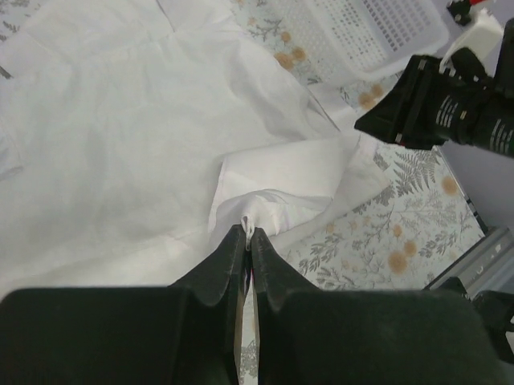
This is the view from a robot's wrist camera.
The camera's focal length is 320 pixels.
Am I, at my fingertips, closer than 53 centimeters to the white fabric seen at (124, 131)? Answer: yes
